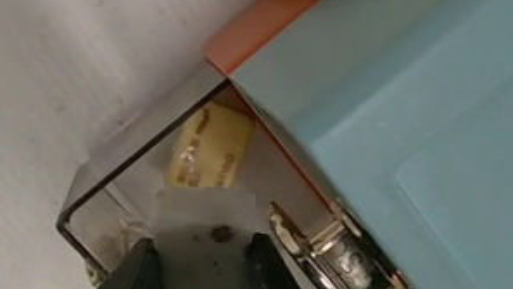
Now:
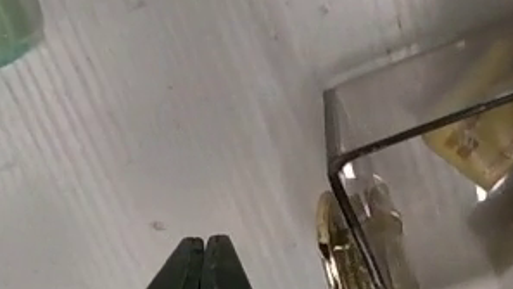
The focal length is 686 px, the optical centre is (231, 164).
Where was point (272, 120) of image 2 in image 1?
[52, 201]
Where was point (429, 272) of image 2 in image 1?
hidden
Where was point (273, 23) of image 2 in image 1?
[26, 128]
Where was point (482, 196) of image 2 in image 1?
hidden
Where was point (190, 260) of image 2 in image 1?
on the gripper
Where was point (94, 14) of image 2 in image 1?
out of view
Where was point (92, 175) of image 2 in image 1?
out of view
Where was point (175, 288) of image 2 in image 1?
on the gripper
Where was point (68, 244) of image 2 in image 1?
out of view
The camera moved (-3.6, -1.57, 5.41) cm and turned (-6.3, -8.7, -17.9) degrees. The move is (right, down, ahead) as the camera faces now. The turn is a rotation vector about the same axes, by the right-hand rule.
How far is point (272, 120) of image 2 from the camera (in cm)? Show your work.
In image 1: (52, 201)
Lens distortion: small
With the camera's turn undone = (52, 201) rotated by (6.3, 8.7, 17.9) degrees = (167, 87)
Disparity in x = 167 − 272 = -105 px
Pixels from centre = 167 − 231 = -64 px
Depth = (focal length × move right − pixels from centre × move ahead) / disparity = (686 × (-3.6) − (-64) × 5.41) / (-105) = (-2469.6 − (-346.24)) / (-105) = -2123.36 / (-105) = 20.2 cm
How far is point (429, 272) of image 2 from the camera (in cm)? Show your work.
In image 1: hidden, so can't triangulate
Estimated depth ≈ 21.2 cm
